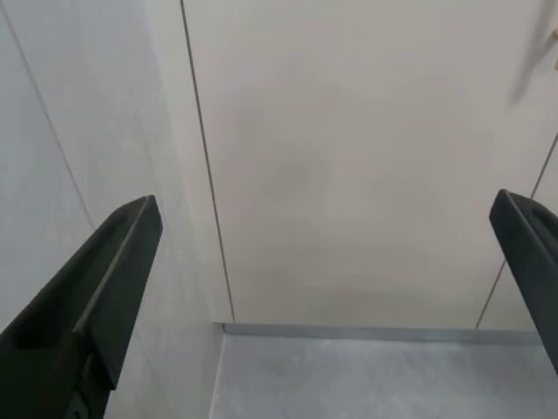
> Not the pixel distance, the real one: how far is the spot at (496, 350) from the spot at (178, 244)? Tell me briefly.
Straight-line distance, the spot at (496, 350) to the spot at (178, 244): 648mm.
> Check the photo: how much farther is the spot at (263, 105) than the spot at (53, 102)? Use a full sentence.
The additional distance from the camera to the spot at (263, 105), beyond the spot at (53, 102), is 192mm.
> Calculate the distance from the spot at (204, 363) to the spot at (447, 185). Use a full sentence.
The distance separating the spot at (204, 363) and the spot at (447, 185) is roughly 450mm.
